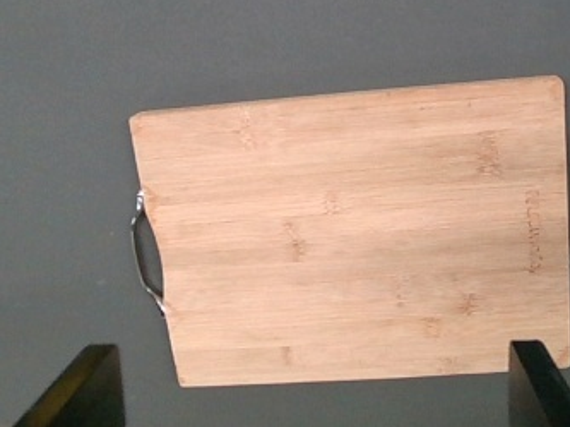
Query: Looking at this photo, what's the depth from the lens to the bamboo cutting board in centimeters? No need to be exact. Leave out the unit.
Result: 52
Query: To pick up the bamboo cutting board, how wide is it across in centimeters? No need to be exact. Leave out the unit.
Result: 33
